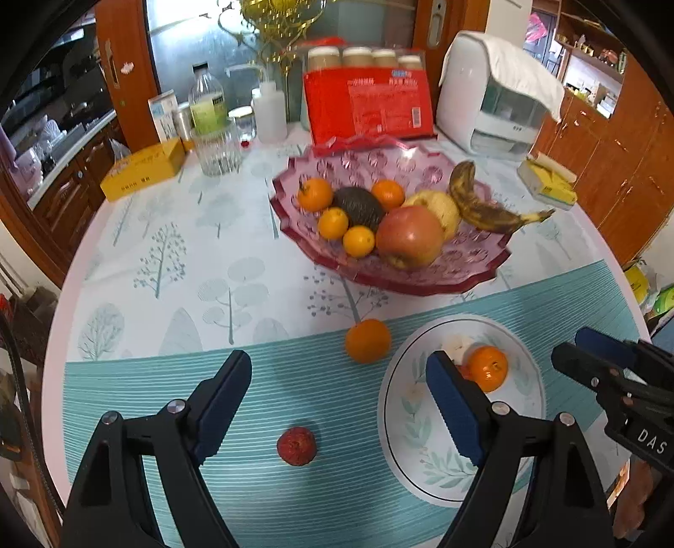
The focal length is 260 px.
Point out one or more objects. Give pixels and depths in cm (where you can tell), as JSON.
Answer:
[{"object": "white plate", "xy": [405, 422], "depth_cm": 20.2}, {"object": "yellow box", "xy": [143, 169], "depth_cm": 35.7}, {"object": "pink glass fruit bowl", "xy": [485, 261]}, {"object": "small red fruit", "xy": [296, 446], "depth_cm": 16.6}, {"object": "mandarin", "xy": [488, 368], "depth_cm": 19.6}, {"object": "yellow pack", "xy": [548, 184]}]

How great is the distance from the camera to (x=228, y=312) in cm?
25.5

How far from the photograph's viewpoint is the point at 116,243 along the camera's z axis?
30.6 cm

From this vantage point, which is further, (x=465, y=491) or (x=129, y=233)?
(x=129, y=233)

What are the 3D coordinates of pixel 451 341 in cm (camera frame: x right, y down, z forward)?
(12.1, 5.8, 24.6)

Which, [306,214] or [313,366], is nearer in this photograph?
[313,366]

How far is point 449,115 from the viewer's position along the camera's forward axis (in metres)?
0.46

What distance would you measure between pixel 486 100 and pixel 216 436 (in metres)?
0.61

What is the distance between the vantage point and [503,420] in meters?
0.06

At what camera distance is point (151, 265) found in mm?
284

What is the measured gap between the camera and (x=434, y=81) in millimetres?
459

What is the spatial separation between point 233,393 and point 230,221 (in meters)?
0.29

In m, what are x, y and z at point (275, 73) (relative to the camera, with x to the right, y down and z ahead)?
(-0.138, -0.488, 0.436)

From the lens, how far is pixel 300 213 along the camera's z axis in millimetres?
272

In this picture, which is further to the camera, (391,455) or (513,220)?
(513,220)

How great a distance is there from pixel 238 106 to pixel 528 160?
67.0cm

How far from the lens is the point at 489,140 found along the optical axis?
1.453ft

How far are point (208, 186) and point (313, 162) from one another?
192 millimetres
